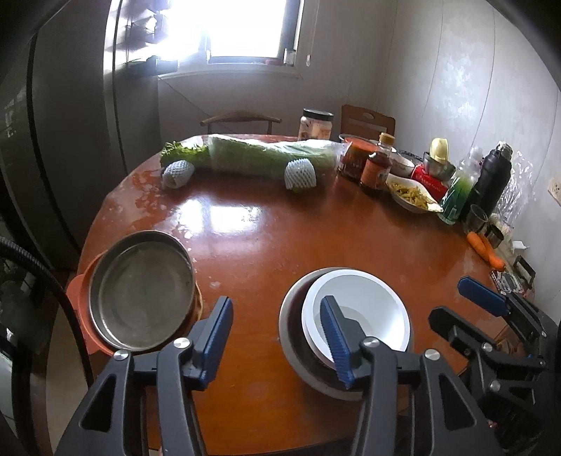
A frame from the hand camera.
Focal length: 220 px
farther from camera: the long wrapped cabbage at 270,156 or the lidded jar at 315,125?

lidded jar

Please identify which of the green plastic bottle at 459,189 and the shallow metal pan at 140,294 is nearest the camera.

shallow metal pan

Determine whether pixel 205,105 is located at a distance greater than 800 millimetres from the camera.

yes

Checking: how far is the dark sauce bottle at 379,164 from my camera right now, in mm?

422

